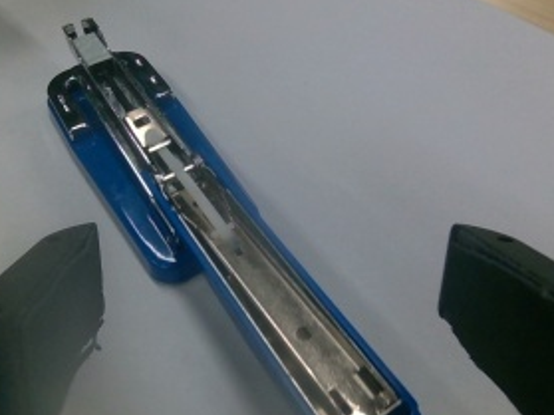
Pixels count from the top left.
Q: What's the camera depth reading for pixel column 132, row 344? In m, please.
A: From the lens, pixel column 132, row 344 is about 0.146 metres away.
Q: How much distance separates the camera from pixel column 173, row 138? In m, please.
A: The depth of pixel column 173, row 138 is 0.165 metres.
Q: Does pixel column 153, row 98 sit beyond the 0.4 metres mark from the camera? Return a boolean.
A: False
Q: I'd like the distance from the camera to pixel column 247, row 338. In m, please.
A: Measured from the camera, pixel column 247, row 338 is 0.125 metres away.
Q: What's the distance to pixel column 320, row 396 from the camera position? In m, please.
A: From the lens, pixel column 320, row 396 is about 0.106 metres away.
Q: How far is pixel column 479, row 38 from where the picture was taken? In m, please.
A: Looking through the camera, pixel column 479, row 38 is about 0.264 metres away.
